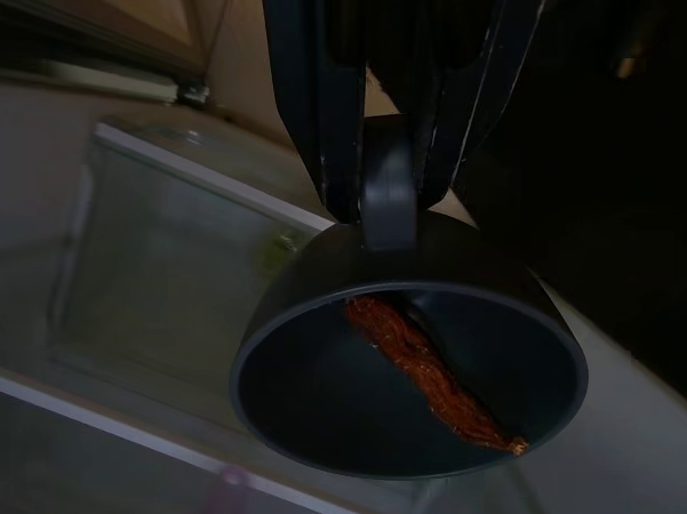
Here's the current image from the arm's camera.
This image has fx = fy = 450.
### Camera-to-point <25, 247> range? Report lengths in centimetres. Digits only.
37

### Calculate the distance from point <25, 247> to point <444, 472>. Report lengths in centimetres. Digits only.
38

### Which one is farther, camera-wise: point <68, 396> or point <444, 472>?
point <68, 396>

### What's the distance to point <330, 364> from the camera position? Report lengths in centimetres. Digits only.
17

